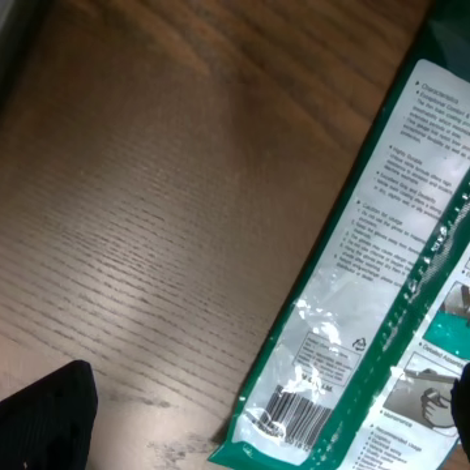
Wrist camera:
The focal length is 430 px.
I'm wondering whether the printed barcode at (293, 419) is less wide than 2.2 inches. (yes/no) yes
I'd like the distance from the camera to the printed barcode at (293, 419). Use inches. 9.9 inches
